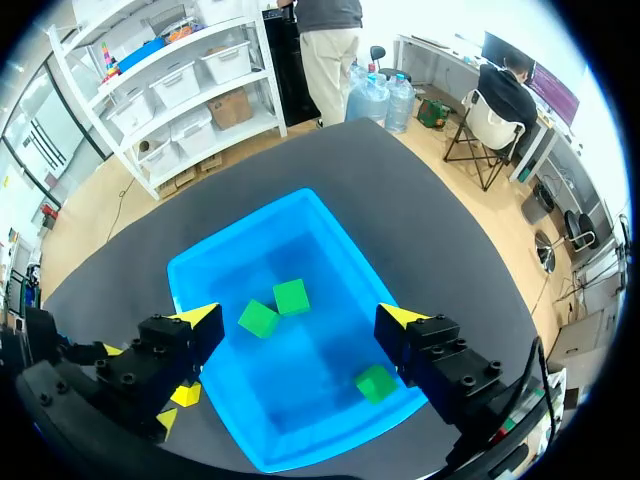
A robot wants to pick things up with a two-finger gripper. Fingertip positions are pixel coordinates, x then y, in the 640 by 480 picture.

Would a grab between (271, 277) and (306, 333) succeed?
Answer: Yes

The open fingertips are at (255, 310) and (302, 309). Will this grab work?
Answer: No

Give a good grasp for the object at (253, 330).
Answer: [[266, 291], [291, 329]]

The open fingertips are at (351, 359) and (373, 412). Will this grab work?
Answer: Yes

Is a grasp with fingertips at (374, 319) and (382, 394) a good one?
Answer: No

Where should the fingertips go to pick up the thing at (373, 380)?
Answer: [[357, 361], [385, 401]]

